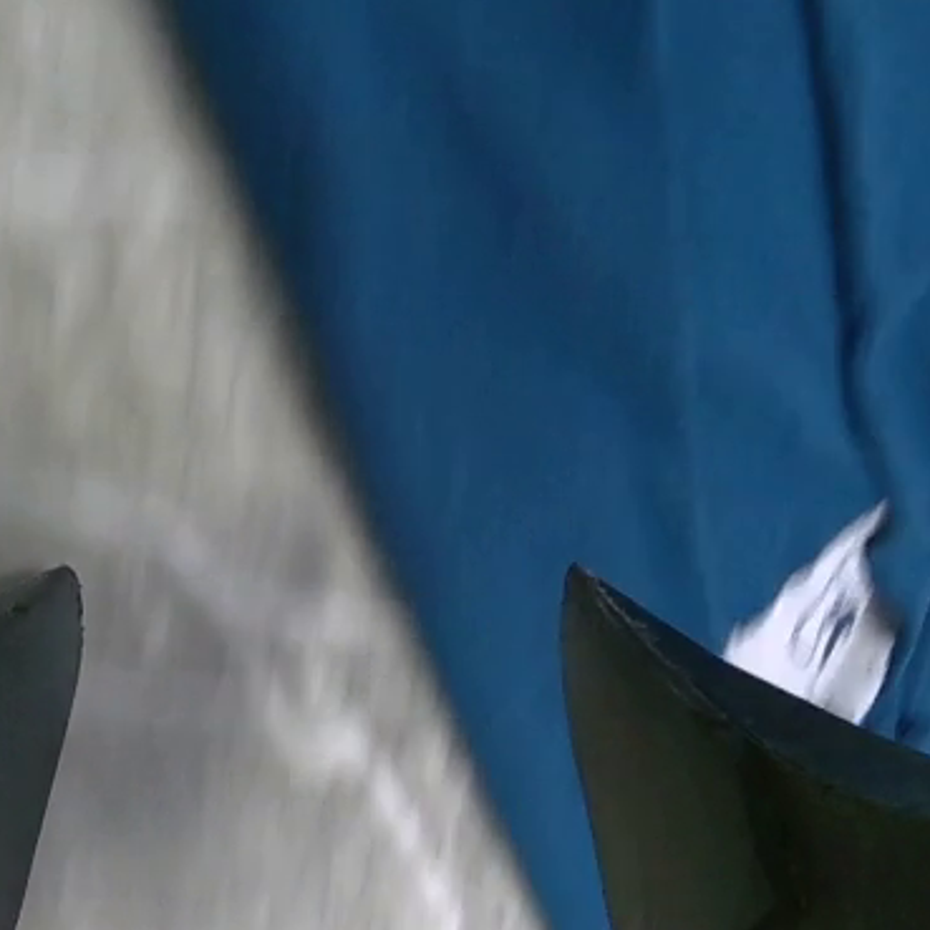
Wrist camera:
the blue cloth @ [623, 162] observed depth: 20.0 cm.
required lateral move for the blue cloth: Right.
